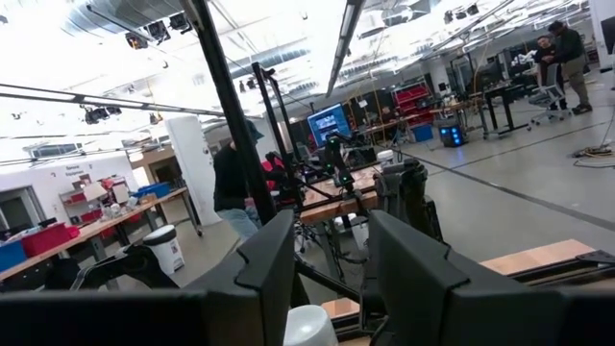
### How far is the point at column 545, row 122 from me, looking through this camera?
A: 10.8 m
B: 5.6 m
B

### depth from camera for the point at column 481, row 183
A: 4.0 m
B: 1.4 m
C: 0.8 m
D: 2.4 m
A

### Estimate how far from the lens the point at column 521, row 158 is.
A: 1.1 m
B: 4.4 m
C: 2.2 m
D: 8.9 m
B

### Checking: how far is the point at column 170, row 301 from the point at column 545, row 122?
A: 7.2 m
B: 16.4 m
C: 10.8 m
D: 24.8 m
A

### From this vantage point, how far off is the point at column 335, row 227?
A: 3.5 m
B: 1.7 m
A

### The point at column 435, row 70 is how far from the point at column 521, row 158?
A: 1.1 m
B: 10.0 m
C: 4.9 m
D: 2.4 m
D

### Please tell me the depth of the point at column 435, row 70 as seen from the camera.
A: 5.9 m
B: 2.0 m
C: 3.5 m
A

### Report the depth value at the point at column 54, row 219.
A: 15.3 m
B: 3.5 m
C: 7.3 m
B

